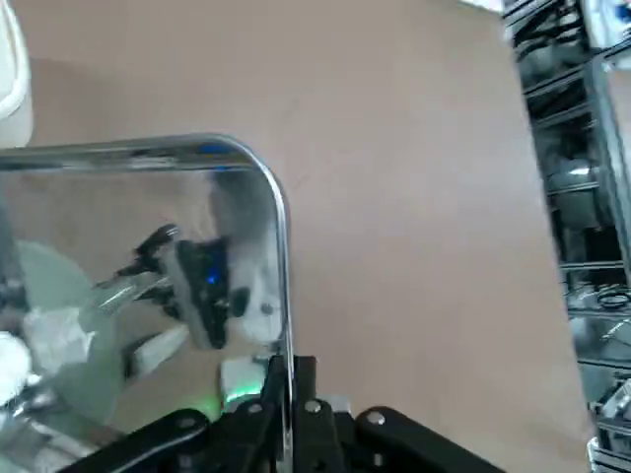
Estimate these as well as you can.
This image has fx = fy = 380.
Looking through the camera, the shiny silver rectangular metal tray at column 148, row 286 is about 183 mm away.
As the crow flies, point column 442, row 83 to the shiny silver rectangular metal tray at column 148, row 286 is 812 mm.
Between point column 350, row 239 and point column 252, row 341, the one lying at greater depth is point column 350, row 239.
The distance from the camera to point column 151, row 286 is 182 mm.
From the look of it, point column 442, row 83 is 821 mm from the camera.
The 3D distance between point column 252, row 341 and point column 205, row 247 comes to 47 mm.
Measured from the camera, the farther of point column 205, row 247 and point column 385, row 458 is point column 205, row 247.
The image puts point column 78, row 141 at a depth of 429 mm.
